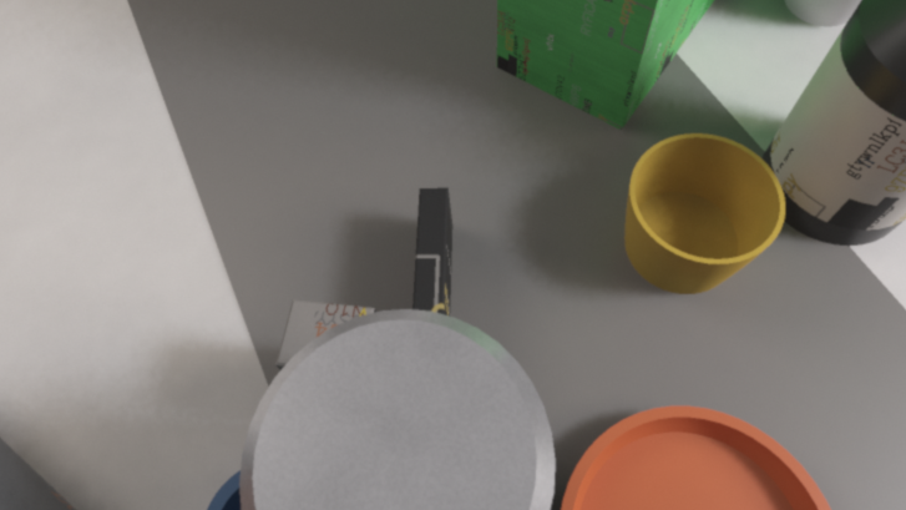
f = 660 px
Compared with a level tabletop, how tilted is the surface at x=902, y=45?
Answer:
56 deg.
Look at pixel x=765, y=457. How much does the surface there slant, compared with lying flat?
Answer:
74 deg.
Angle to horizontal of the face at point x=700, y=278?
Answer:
83 deg.
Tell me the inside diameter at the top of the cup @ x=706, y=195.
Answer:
5.3 centimetres.
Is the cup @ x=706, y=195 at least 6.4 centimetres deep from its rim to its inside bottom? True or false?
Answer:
False.
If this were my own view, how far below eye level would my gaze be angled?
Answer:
65 deg.
